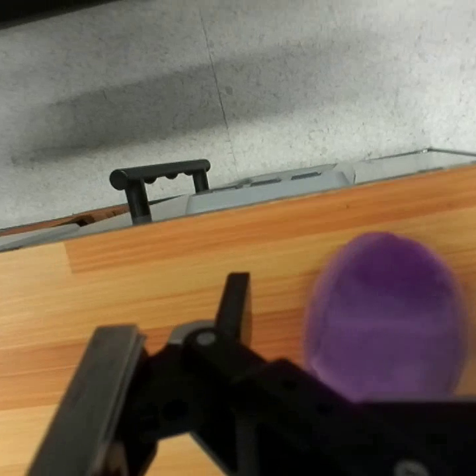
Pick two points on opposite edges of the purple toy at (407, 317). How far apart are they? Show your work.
Actual span ≈ 6.2 cm
Opposite edges: (306, 317), (465, 317)
Span in pixels = 465 − 306 = 159 px
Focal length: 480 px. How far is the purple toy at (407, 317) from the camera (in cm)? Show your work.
Distance = focal length × actual span ÷ span in pixels = 480 × 6.2 ÷ 159 = 18.7 cm
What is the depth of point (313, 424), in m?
0.082
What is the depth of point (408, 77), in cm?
72.6
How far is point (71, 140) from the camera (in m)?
0.828
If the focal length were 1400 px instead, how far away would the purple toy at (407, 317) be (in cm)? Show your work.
Distance = focal length × actual span ÷ span in pixels = 1400 × 6.2 ÷ 159 = 54.6 cm
